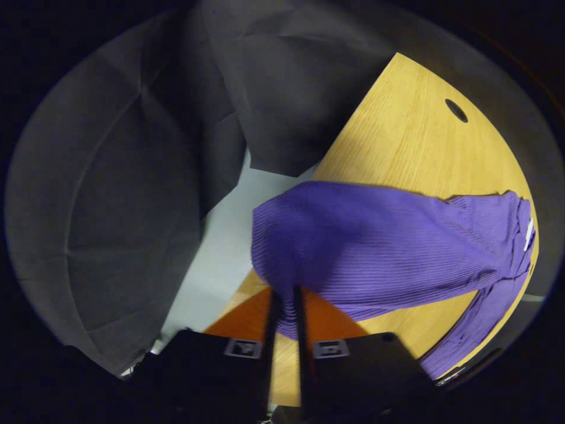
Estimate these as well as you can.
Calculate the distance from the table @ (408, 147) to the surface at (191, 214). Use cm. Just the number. 56.9
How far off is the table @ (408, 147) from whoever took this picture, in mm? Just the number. 135
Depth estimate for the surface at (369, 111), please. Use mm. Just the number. 137
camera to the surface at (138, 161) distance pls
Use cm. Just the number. 27.1
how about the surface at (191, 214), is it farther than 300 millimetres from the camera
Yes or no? Yes.
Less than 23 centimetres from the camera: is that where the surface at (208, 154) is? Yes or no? No.
